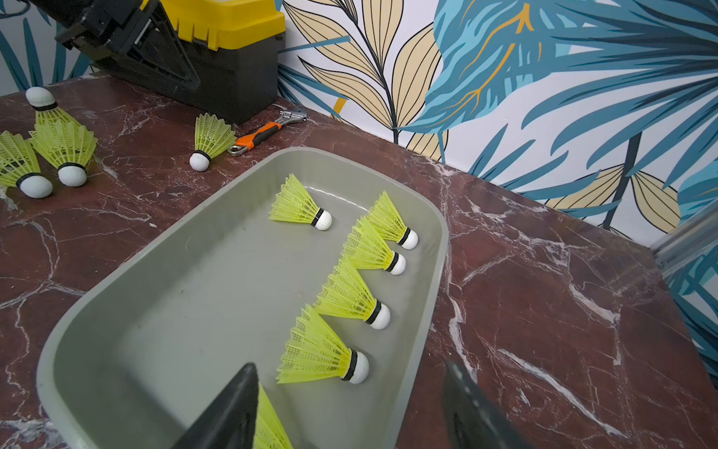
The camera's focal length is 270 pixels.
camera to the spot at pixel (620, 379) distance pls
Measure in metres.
~0.325 metres
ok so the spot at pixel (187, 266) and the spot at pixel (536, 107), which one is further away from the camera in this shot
the spot at pixel (536, 107)
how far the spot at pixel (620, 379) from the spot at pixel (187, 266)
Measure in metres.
~0.503 metres
